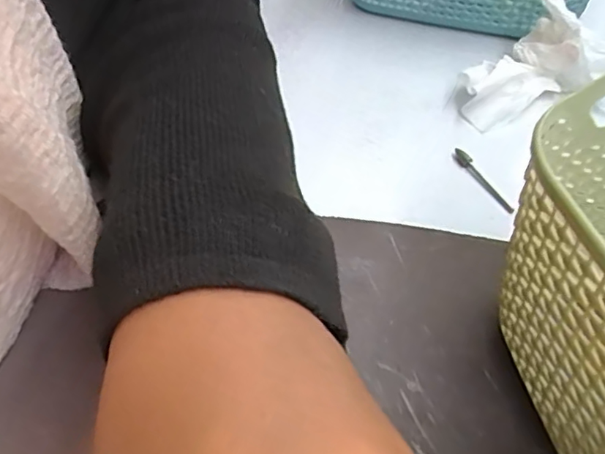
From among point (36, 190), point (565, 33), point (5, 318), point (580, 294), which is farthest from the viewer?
point (565, 33)

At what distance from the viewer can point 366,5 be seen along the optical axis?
0.376 meters

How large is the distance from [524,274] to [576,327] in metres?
0.027

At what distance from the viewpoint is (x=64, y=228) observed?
179 millimetres

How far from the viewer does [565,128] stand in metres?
0.168

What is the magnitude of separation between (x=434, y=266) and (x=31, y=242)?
5.93 inches

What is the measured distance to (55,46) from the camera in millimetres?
206

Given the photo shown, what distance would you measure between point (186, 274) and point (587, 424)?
10.8 centimetres

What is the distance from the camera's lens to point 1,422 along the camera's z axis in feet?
0.621

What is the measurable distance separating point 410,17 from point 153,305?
0.302m

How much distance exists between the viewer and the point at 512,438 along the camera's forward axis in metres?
0.179

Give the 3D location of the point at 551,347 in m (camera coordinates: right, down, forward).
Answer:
(0.069, 0.033, 0.154)

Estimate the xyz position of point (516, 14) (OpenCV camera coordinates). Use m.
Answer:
(0.127, -0.126, 0.333)

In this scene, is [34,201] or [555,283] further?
[34,201]

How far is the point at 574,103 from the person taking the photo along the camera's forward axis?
0.162 metres

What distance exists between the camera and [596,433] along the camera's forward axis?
0.139 meters

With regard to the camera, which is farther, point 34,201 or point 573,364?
point 34,201

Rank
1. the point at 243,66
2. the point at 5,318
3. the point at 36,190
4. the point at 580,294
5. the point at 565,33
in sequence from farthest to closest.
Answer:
the point at 565,33
the point at 243,66
the point at 5,318
the point at 36,190
the point at 580,294

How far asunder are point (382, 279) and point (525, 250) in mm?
75

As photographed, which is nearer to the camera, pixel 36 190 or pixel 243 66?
pixel 36 190

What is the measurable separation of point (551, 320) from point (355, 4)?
11.75 inches

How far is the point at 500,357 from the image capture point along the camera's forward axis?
19.6cm

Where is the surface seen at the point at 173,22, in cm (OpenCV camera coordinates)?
(-4.8, -7.7, 21.1)
